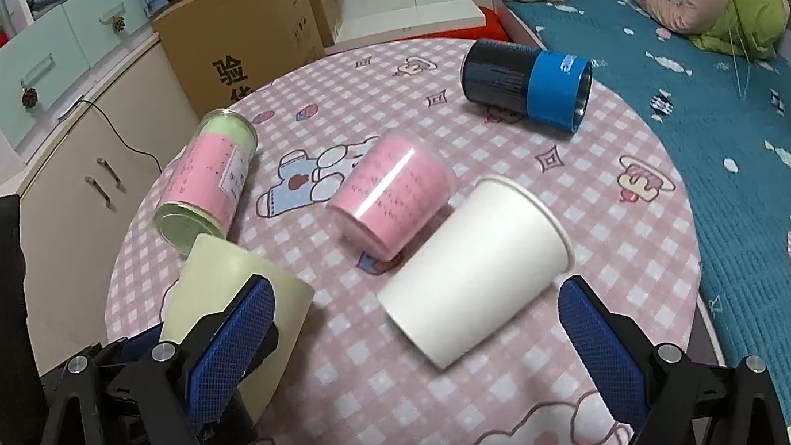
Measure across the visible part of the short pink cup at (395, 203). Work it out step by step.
Physical size ≈ 5.8 cm
Opposite edges: (355, 166), (422, 228)
Size in pixels = √((422 − 355)² + (228 − 166)²) = 91 px
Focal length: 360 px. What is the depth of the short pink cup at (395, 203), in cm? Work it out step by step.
Distance from the camera = focal length × physical size ÷ size in pixels = 360 × 5.8 ÷ 91 = 22.9 cm
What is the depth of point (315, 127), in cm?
37.2
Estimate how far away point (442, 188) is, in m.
0.229
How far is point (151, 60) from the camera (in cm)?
86.7
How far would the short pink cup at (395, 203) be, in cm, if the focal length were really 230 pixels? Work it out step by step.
Distance from the camera = focal length × physical size ÷ size in pixels = 230 × 5.8 ÷ 91 = 14.7 cm
